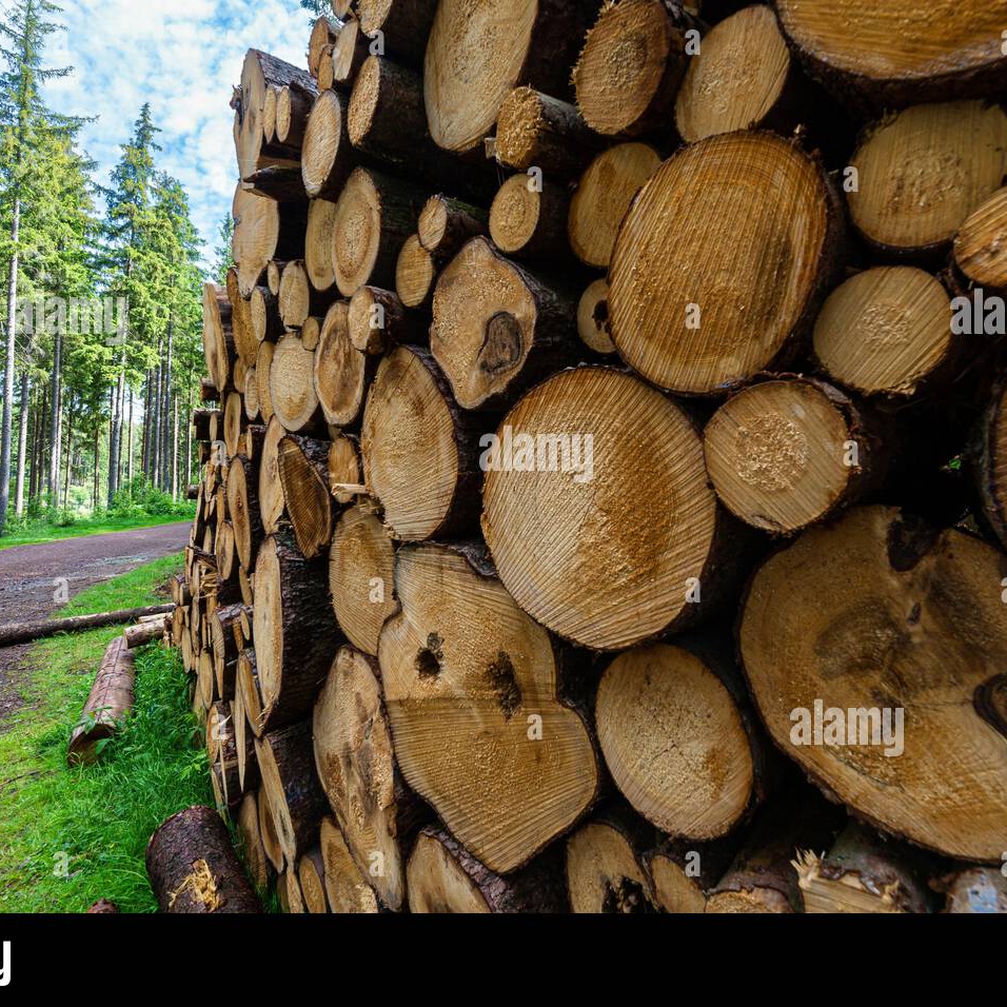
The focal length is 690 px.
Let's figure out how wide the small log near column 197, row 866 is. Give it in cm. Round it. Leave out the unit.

22

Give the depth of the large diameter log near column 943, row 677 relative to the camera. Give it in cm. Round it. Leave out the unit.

75

